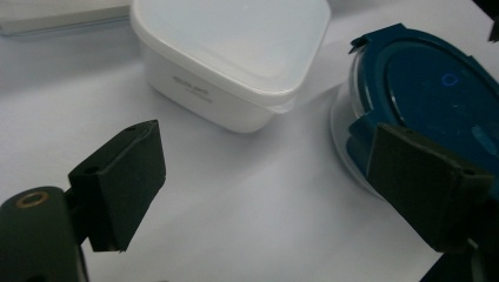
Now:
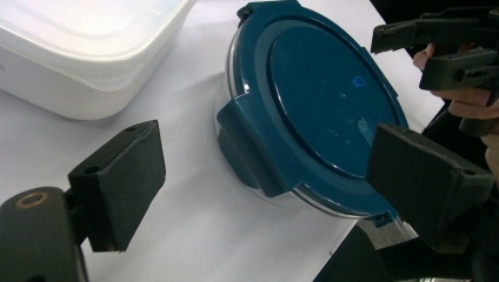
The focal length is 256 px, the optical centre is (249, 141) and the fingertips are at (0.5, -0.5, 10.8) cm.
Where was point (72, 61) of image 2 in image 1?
[261, 95]
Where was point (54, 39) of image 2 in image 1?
[251, 82]
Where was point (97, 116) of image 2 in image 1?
[251, 130]
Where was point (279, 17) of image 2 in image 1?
[389, 41]
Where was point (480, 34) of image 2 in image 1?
out of view
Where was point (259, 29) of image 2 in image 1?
[375, 55]
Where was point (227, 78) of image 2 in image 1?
[352, 97]
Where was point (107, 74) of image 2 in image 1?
[280, 102]
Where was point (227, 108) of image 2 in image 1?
[359, 123]
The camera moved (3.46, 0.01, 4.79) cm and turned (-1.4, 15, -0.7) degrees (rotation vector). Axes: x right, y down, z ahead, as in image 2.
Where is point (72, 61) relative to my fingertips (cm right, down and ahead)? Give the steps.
Match in image 1: (261, 95)
Lens distortion: small
With the camera's turn undone = (261, 95) rotated by (1.4, -15, 0.7) degrees = (194, 87)
Shift in x = 194 − 72 = 122 px
Pixels from centre = 194 − 249 = -55 px
Depth = (focal length × move right − pixels from centre × move ahead) / shift = (256 × 3.46 − (-55) × 4.79) / 122 = (885.76 − (-263.45)) / 122 = 1149.21 / 122 = 9.4 cm
Right of the camera = (x − centre x) × depth / focal length = (72 − 249) × 9.4 / 256 = -6.5 cm
Down from the camera = (y − centre y) × depth / focal length = (61 − 141) × 9.4 / 256 = -2.9 cm
From the fingertips = (right, down, depth) − fingertips = (-6.5, -2.9, 9.4) − (0.5, -0.5, 10.8) = (-7.0, -2.4, -1.4) cm
Would the fingertips close on that exact spot? no
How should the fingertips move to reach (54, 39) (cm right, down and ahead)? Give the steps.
Match in image 1: (251, 82)
Lens distortion: small
With the camera's turn undone = (251, 82) rotated by (1.4, -15, 0.7) degrees = (183, 73)
Shift in x = 183 − 54 = 129 px
Pixels from centre = 183 − 249 = -66 px
Depth = (focal length × move right − pixels from centre × move ahead) / shift = (256 × 3.46 − (-66) × 4.79) / 129 = (885.76 − (-316.14)) / 129 = 1201.9 / 129 = 9.3 cm
Right of the camera = (x − centre x) × depth / focal length = (54 − 249) × 9.3 / 256 = -7.1 cm
Down from the camera = (y − centre y) × depth / focal length = (39 − 141) × 9.3 / 256 = -3.7 cm
From the fingertips = (right, down, depth) − fingertips = (-7.1, -3.7, 9.3) − (0.5, -0.5, 10.8) = (-7.6, -3.2, -1.5) cm
Would the fingertips close on that exact spot? no
